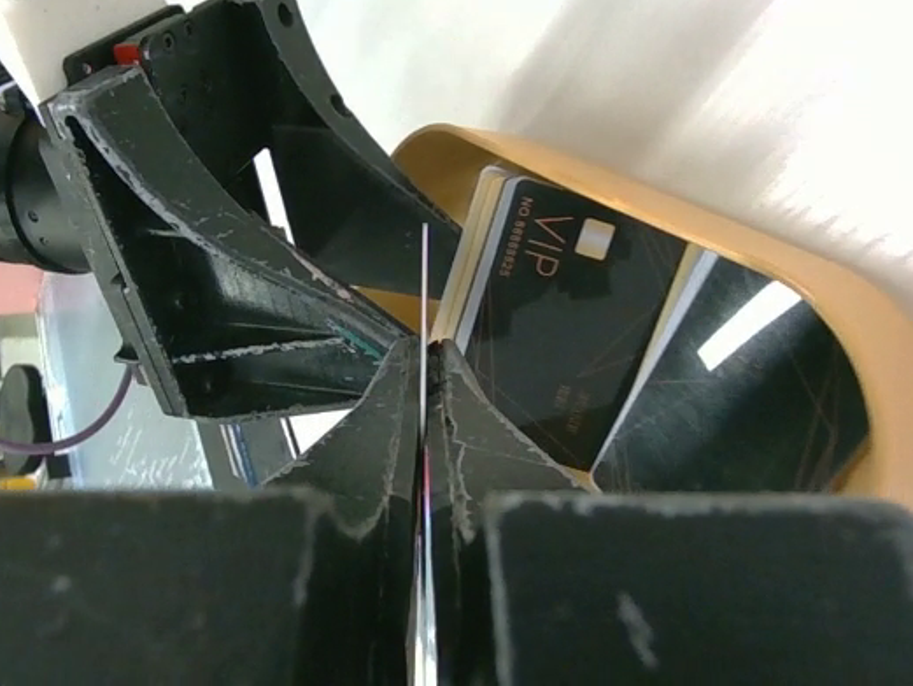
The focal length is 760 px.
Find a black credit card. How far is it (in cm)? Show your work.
Location: (573, 283)
Endpoints: (474, 290), (641, 358)
Size in pixels = √((641 - 474)² + (358 - 290)²) = 180 px
True size ≈ 5.2 cm
Distance = focal length × true size / size in pixels = 760 × 5.2 / 180 = 22.0 cm
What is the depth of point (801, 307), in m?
0.179
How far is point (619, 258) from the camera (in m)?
0.217
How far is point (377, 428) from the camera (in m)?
0.097
